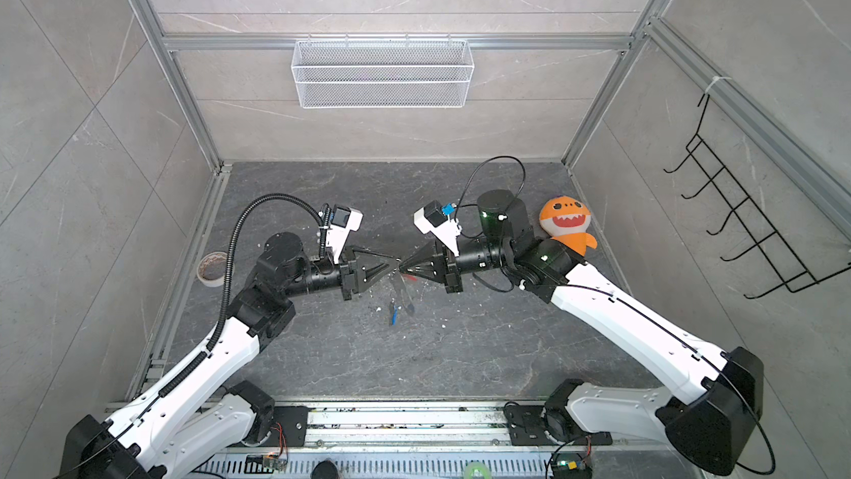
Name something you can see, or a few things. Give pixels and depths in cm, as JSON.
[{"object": "white wire mesh basket", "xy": [440, 77], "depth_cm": 90.1}]
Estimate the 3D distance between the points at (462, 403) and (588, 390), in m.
0.261
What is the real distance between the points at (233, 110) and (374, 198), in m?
0.500
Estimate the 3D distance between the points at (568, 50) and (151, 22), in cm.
104.3
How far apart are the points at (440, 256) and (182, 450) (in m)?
0.455
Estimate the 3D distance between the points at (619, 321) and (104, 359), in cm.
94.8
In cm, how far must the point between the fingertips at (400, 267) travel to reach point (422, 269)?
3.9
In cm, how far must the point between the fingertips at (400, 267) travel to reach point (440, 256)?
8.3
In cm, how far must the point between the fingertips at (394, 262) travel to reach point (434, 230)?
10.4
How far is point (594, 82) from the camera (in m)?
1.041
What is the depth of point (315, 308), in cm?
91.6
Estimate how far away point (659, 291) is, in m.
0.907
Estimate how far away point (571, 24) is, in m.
0.916
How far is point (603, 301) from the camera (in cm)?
48.1
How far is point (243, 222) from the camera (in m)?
0.540
